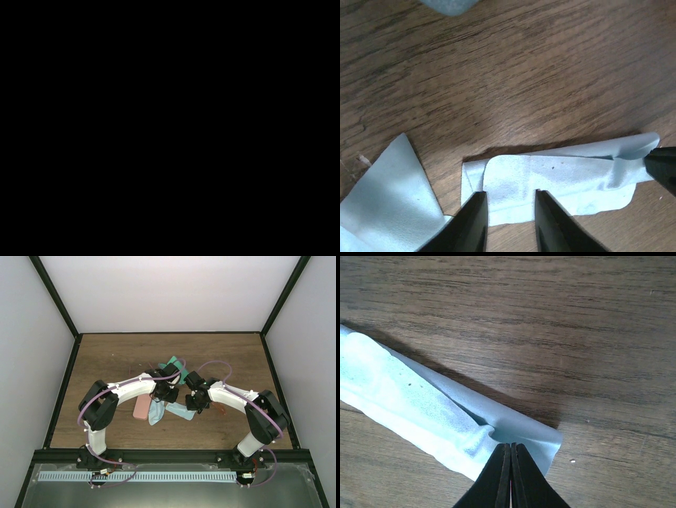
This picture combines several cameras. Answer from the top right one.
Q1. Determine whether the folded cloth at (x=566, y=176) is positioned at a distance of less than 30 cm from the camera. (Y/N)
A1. Y

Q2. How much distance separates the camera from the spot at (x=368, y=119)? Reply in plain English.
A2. The spot at (x=368, y=119) lies at roughly 11.2 cm from the camera.

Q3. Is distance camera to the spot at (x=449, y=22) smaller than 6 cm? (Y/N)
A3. N

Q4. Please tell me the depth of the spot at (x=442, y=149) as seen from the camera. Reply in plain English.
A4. Seen from the camera, the spot at (x=442, y=149) lies at a depth of 12.5 cm.

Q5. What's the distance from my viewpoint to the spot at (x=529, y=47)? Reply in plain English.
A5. Relative to the camera, the spot at (x=529, y=47) sits at a depth of 12.4 cm.

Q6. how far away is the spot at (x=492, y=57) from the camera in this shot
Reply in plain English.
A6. The spot at (x=492, y=57) sits 12.1 cm from the camera.

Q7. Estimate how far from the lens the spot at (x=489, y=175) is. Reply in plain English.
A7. The distance from the camera to the spot at (x=489, y=175) is 12.9 cm.

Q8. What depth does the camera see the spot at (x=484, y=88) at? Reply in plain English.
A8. The range from the camera to the spot at (x=484, y=88) is 12.3 cm.

